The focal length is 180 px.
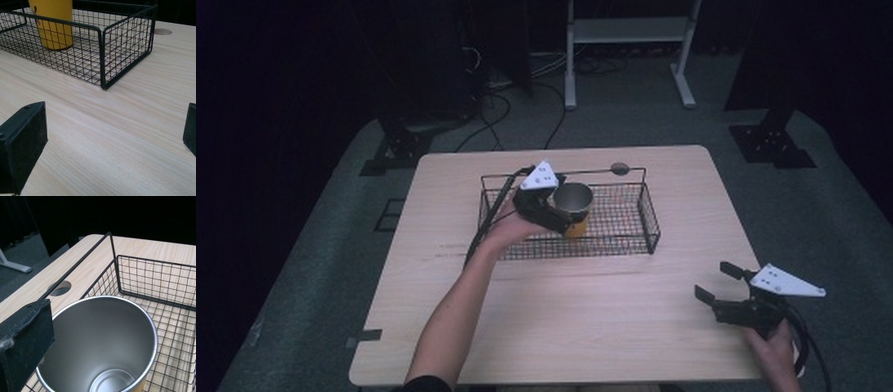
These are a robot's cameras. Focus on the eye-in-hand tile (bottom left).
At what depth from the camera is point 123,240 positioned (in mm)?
494

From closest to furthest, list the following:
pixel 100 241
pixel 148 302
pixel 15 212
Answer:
pixel 100 241 → pixel 148 302 → pixel 15 212

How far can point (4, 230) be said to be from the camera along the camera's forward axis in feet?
7.06

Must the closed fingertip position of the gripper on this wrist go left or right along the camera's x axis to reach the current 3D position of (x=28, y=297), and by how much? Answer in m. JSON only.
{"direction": "left", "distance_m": 0.159}

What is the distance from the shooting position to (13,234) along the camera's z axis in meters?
2.25

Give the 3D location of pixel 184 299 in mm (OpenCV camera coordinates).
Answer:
(148, 11, 289)

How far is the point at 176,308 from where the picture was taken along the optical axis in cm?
27.9

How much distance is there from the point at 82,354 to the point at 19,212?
2.43 metres

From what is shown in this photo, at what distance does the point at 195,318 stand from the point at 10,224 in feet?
7.84

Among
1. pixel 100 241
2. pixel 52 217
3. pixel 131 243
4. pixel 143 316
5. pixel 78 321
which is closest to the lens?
pixel 143 316

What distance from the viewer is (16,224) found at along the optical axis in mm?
2229

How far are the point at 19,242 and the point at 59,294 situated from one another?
2.28 m

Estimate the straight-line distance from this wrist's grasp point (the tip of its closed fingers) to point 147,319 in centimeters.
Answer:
2.5

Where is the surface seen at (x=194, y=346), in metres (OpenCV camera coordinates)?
(0.132, 0.072, 0.226)

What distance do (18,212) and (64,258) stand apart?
2100 millimetres

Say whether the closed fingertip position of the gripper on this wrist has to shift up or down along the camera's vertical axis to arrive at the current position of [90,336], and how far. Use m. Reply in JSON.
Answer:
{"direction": "down", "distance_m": 0.035}

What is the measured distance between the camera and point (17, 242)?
2328 millimetres

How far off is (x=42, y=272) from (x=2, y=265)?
1.74m

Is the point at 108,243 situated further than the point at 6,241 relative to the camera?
No

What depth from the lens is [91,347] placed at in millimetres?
191

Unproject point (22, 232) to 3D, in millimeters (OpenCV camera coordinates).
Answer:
(-922, -764, 2318)

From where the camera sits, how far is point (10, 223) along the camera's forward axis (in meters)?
2.17

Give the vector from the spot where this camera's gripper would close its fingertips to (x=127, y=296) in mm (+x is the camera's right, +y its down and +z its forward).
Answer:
(31, -4, 208)

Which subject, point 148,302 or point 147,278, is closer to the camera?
point 148,302

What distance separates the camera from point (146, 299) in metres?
0.30

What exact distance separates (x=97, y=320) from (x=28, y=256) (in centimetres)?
203.5

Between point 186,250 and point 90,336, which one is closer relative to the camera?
point 90,336
